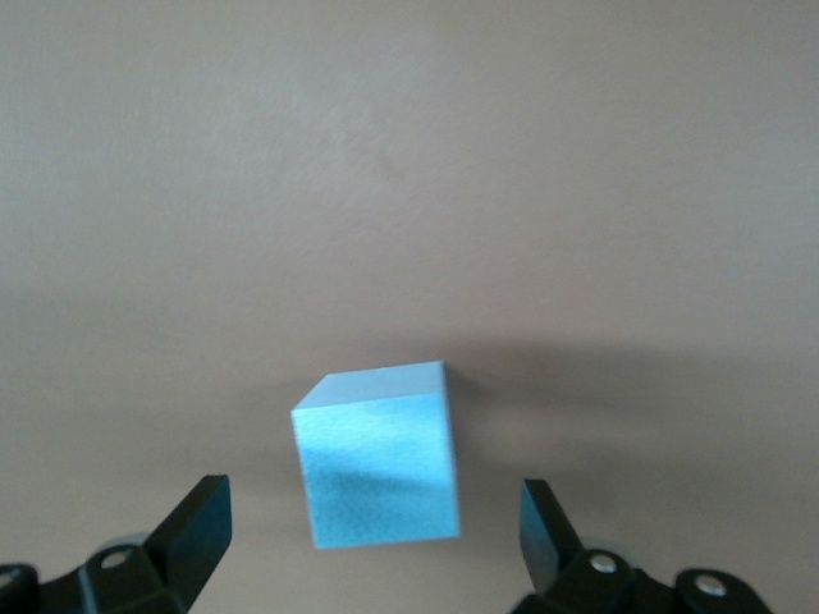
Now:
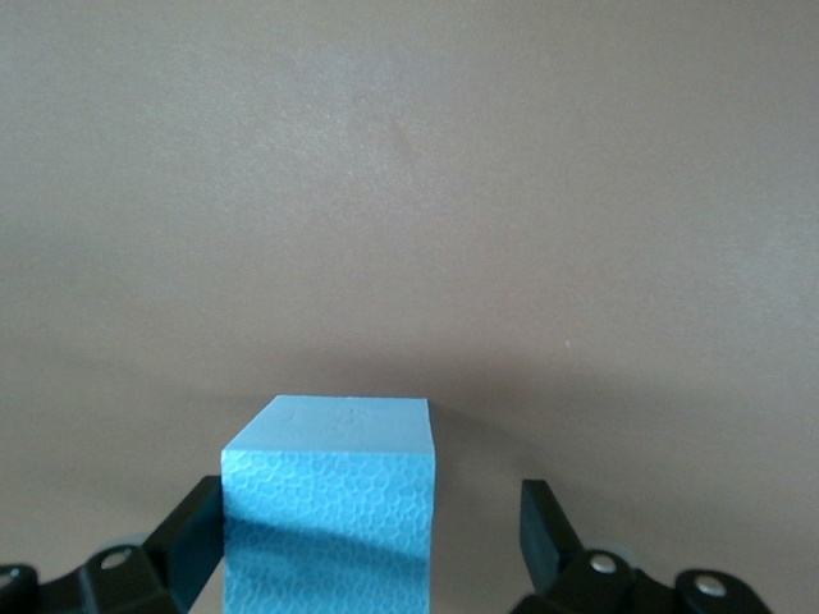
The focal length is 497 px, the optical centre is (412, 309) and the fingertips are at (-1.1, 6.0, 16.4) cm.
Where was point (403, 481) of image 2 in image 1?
[421, 415]
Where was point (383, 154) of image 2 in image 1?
[376, 178]
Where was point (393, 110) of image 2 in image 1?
[379, 144]
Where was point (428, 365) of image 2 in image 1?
[444, 339]
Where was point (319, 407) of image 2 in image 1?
[358, 377]
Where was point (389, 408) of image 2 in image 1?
[411, 370]
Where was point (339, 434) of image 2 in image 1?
[373, 390]
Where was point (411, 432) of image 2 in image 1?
[426, 382]
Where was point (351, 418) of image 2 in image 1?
[381, 380]
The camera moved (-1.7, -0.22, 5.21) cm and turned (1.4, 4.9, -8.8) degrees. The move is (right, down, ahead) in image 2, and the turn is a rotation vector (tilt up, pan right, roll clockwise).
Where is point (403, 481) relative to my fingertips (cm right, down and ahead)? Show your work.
In image 1: (421, 415)
Lens distortion: small
Corrected for the turn = (421, 415) rotated by (-1.4, -4.9, 8.8) degrees = (361, 425)
Disparity in y = 425 - 481 = -56 px
Pixels from centre = 425 - 309 = 116 px
Depth = (focal length * move down - pixels from centre * move ahead) / disparity = (497 * (-0.22) - 116 * 5.21) / (-56) = (-109.34 - 604.36) / (-56) = -713.7 / (-56) = 12.7 cm
Right of the camera = (x - centre x) * depth / focal length = (403 - 412) * 12.7 / 497 = -0.2 cm
Down from the camera = (y - centre y) * depth / focal length = (481 - 309) * 12.7 / 497 = 4.4 cm
Offset = (right, down, depth) - fingertips = (-0.2, 4.4, 12.7) - (-1.1, 6.0, 16.4) = (0.9, -1.6, -3.7) cm
Between the fingers? no
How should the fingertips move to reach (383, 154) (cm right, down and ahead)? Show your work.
In image 1: (376, 178)
Lens distortion: small
Corrected for the turn = (376, 178) rotated by (-1.4, -4.9, 8.8) degrees = (353, 183)
Disparity in x = 353 - 383 = -30 px
Pixels from centre = 353 - 412 = -59 px
Depth = (focal length * move right - pixels from centre * move ahead) / disparity = (497 * (-1.7) - (-59) * 5.21) / (-30) = (-844.9 - (-307.39)) / (-30) = -537.51 / (-30) = 17.9 cm
Right of the camera = (x - centre x) * depth / focal length = (383 - 412) * 17.9 / 497 = -1.0 cm
Down from the camera = (y - centre y) * depth / focal length = (154 - 309) * 17.9 / 497 = -5.6 cm
Offset = (right, down, depth) - fingertips = (-1.0, -5.6, 17.9) - (-1.1, 6.0, 16.4) = (0.1, -11.6, 1.5) cm
Between the fingers? no
